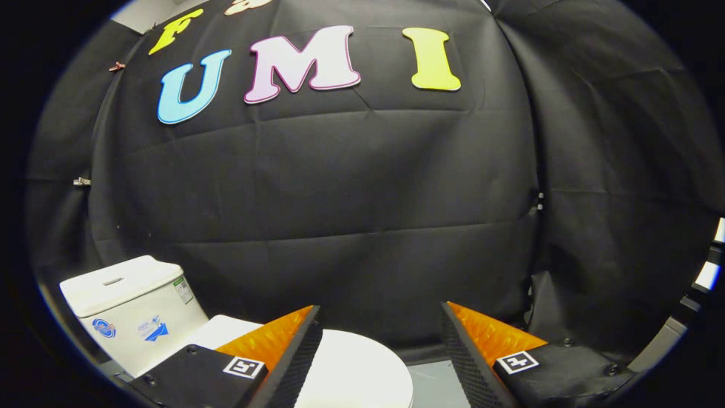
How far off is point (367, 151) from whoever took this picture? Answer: approximately 65.0 centimetres
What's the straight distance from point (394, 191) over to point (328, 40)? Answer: approximately 59.6 centimetres
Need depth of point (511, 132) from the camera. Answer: approximately 61.6 centimetres
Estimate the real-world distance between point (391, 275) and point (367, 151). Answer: approximately 42.6 centimetres
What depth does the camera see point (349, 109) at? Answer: approximately 62.4 centimetres
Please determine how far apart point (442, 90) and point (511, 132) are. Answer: approximately 26.7 centimetres
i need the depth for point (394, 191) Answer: approximately 66.5 centimetres
